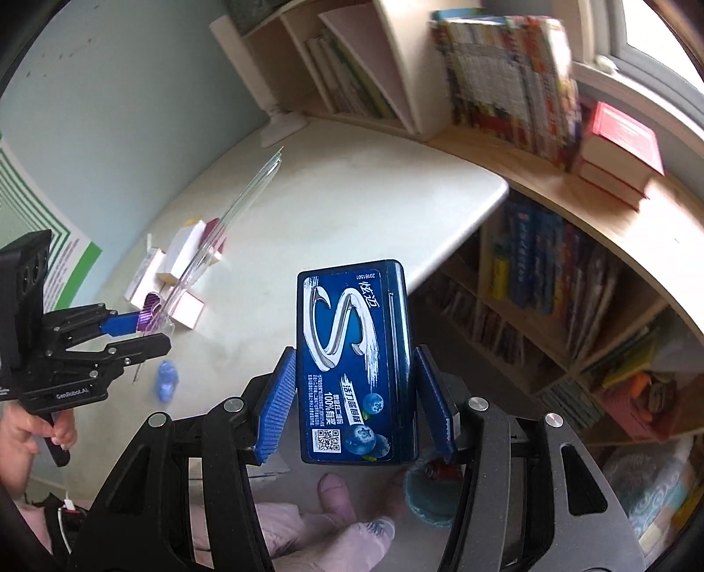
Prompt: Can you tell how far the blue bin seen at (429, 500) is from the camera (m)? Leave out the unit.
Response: 0.52

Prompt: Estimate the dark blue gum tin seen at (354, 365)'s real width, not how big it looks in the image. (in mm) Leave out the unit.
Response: 49

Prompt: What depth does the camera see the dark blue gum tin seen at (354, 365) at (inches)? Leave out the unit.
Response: 4

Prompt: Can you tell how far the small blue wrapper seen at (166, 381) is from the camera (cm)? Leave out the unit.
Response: 25

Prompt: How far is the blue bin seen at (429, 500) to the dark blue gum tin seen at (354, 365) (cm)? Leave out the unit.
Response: 69

